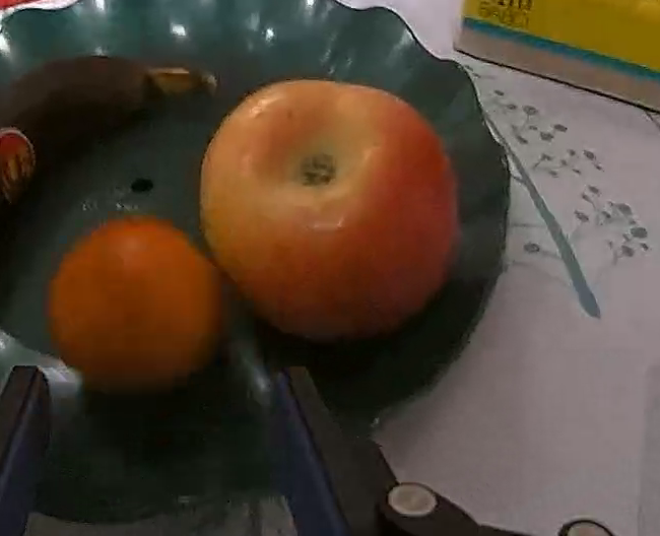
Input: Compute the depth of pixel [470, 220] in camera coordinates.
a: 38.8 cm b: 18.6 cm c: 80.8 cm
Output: b: 18.6 cm
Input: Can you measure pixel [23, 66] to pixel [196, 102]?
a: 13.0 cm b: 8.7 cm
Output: b: 8.7 cm
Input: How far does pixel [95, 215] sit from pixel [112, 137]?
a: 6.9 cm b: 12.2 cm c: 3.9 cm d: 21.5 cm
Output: c: 3.9 cm
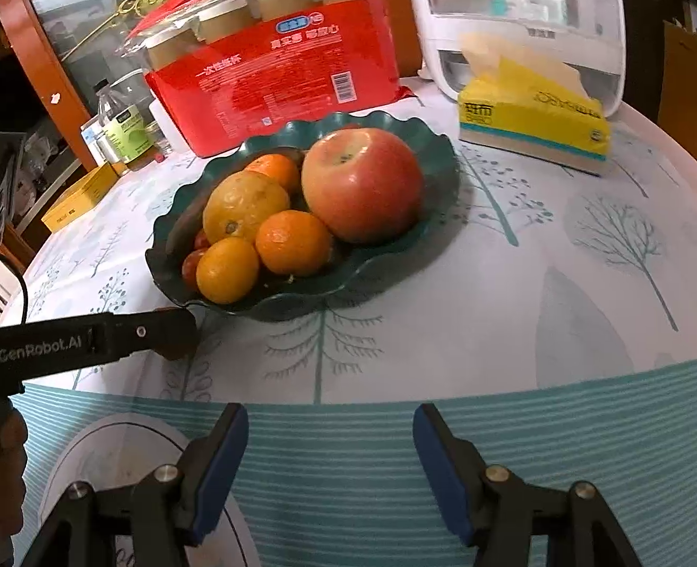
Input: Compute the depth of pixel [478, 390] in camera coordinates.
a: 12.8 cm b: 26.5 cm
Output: a: 12.8 cm
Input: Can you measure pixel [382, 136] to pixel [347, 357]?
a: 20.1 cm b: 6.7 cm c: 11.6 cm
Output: c: 11.6 cm
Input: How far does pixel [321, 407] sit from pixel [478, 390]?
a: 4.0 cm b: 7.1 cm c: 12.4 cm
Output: b: 7.1 cm
